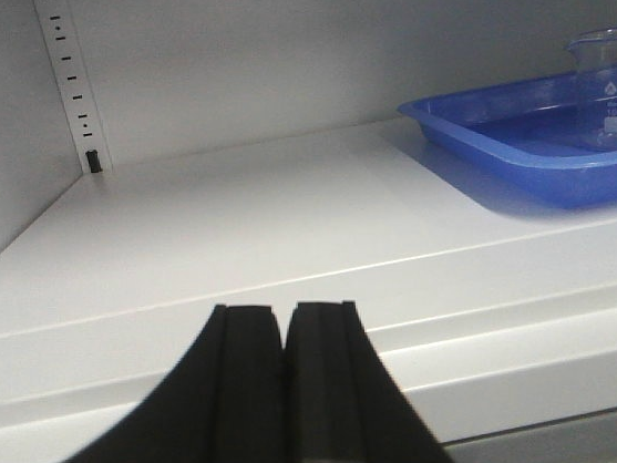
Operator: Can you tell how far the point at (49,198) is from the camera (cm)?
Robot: Approx. 47.3 cm
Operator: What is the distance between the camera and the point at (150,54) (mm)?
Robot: Approx. 547 mm
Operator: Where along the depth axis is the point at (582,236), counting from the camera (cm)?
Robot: Approx. 26.8 cm
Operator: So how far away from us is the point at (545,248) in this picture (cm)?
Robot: Approx. 26.2 cm
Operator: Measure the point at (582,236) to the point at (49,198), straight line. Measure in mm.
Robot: Approx. 412 mm
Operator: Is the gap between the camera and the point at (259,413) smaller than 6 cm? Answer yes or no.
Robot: No
